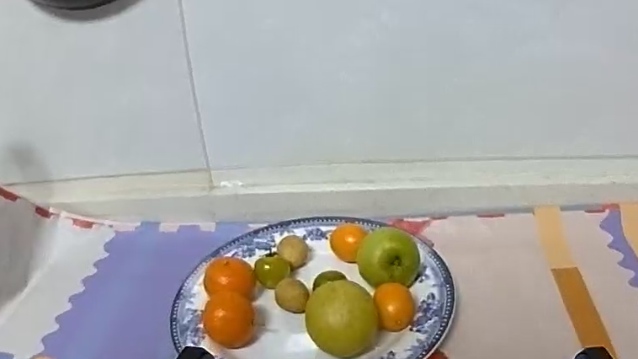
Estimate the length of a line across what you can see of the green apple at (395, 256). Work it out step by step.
Physical size ≈ 4.7 cm
Edge pixels: (357, 257), (420, 256)
Size in pixels = √((420 - 357)² + (257 - 256)²) = 63 px
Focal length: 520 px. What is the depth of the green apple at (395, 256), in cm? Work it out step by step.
Depth = focal length × physical size / size in pixels = 520 × 4.7 / 63 = 38.8 cm
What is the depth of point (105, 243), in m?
0.477
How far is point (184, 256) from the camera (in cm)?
45.2
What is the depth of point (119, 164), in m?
0.478
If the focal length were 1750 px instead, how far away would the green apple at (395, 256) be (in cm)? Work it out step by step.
Depth = focal length × physical size / size in pixels = 1750 × 4.7 / 63 = 130.6 cm
